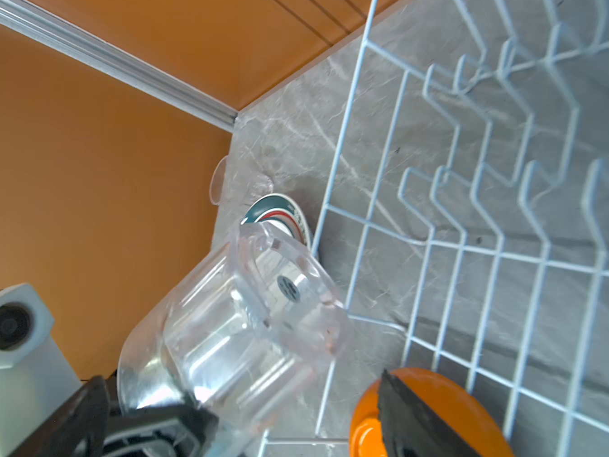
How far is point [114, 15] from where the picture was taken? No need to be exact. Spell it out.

forty-nine centimetres

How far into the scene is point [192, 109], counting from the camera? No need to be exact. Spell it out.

seventy-one centimetres

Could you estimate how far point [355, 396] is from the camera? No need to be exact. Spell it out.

thirty-five centimetres

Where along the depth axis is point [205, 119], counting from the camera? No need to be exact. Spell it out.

seventy-four centimetres

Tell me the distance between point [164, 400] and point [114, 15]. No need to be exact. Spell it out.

sixty-four centimetres

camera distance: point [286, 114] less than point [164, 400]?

no

